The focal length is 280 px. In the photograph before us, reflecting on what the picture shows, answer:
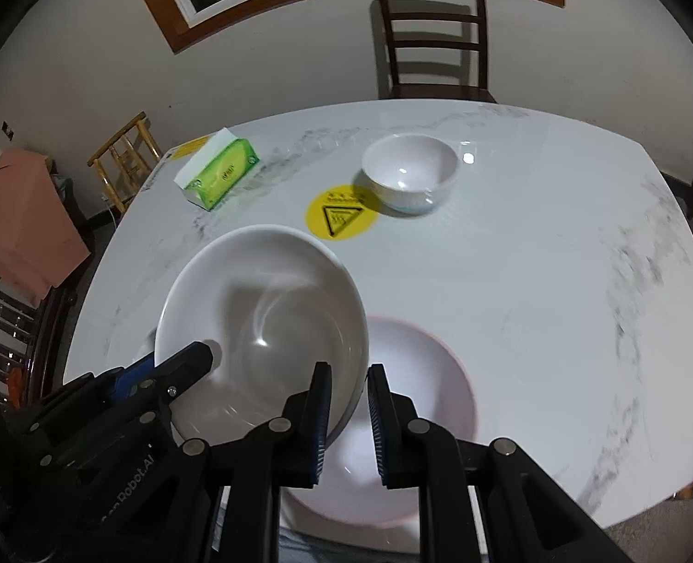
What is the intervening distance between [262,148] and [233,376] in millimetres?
483

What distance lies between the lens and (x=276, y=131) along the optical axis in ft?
1.717

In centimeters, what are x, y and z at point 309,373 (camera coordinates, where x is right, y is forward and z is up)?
(-2.2, 15.9, -5.3)

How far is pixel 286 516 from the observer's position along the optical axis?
20.5 centimetres

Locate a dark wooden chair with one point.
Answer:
(435, 41)

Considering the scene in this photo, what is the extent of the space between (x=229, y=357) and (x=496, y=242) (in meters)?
0.299

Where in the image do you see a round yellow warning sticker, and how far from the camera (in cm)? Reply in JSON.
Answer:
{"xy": [339, 216], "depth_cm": 36.4}

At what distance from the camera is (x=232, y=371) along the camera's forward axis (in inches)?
6.24

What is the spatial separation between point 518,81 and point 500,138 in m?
0.805

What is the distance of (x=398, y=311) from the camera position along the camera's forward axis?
0.935 feet

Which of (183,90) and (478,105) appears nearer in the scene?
(478,105)

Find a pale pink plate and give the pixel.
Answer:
(422, 414)

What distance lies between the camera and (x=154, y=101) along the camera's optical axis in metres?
0.941

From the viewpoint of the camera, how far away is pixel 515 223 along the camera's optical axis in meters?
0.303

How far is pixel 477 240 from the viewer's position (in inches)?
11.96

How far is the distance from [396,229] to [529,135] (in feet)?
1.102

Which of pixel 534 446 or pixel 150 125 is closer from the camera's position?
pixel 534 446

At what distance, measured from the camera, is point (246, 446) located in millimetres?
64

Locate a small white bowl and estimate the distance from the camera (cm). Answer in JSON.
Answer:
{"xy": [410, 174], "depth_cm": 36.3}

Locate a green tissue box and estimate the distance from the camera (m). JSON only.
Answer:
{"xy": [219, 174], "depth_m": 0.416}

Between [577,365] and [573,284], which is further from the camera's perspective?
[573,284]

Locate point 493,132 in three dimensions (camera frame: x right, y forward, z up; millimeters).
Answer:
(253, 395, 262)
